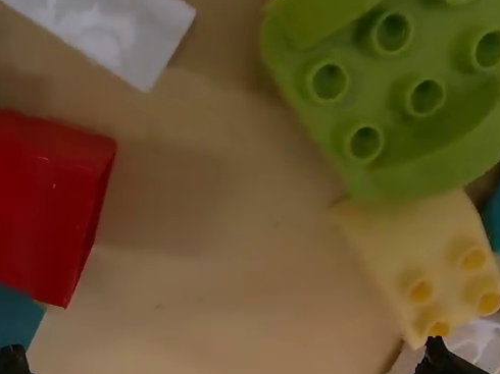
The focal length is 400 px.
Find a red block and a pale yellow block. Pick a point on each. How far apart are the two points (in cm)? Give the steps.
Red block: at (39, 203), depth ≈ 8.1 cm
Pale yellow block: at (431, 258), depth ≈ 10.8 cm
Offset in the image plane ≈ 9.5 cm
Depth offset = 10.8 - 8.1 = 2.7 cm
Straight-line distance = √(offset in the image plane² + depth offset²) = √(9.5² + 2.7²) = 9.9 cm
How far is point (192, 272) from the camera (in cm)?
12.3
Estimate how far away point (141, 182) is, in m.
0.111
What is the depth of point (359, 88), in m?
0.087
